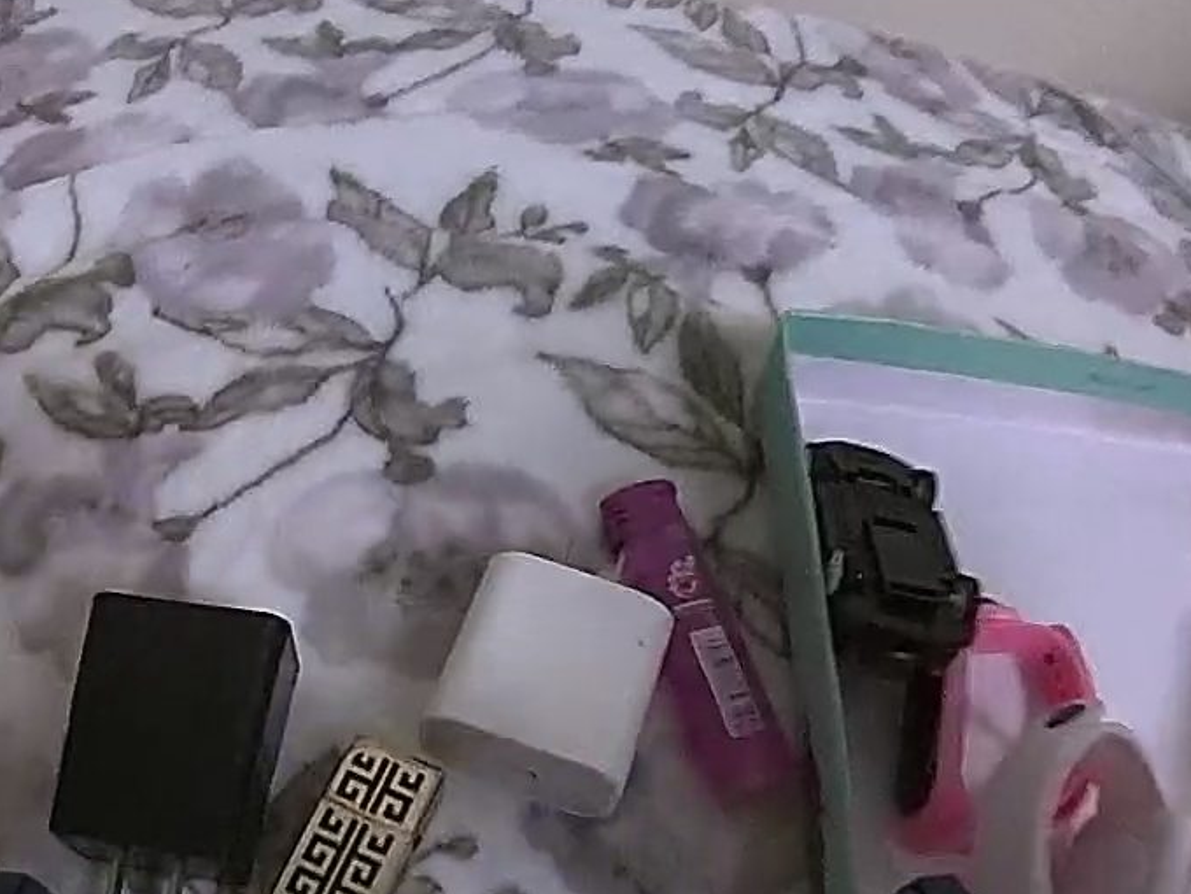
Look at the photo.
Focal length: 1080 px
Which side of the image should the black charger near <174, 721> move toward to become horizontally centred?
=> right
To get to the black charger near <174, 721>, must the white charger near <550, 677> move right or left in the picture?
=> left
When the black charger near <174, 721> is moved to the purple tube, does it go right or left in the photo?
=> right
